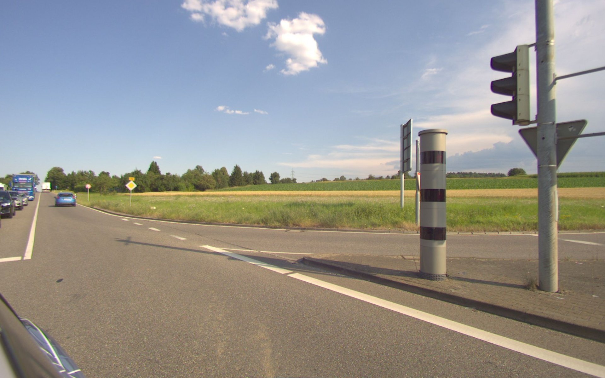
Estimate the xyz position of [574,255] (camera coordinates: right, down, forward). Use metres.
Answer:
(6.29, 1.51, 7.15)

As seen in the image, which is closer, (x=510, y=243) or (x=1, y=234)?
(x=510, y=243)

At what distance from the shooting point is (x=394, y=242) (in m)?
9.64

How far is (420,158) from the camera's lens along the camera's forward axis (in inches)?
506

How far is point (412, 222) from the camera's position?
524 inches

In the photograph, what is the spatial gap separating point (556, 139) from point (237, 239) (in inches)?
330

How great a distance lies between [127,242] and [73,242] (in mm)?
1576

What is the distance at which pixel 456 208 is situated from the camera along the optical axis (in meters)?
16.3

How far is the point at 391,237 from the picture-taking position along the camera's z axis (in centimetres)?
1052

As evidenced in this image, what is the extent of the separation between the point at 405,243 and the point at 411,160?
25.1 feet

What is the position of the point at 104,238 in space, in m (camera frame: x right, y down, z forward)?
(-6.40, 1.62, 10.42)

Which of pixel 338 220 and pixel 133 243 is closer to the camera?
pixel 133 243

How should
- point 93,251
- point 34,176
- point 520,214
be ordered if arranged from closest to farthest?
point 93,251, point 520,214, point 34,176

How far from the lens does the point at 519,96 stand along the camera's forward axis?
197 inches

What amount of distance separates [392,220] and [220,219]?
815 cm

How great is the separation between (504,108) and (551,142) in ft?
2.77

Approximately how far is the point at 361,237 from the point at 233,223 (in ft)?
21.4

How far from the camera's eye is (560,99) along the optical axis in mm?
4473

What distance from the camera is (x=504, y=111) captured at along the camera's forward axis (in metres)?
4.96

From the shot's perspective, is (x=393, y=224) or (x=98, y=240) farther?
(x=393, y=224)

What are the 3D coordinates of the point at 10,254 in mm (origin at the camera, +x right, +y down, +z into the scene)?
(-6933, 1560, 7587)

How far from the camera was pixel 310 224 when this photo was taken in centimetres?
1334

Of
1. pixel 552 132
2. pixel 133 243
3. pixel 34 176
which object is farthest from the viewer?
pixel 34 176
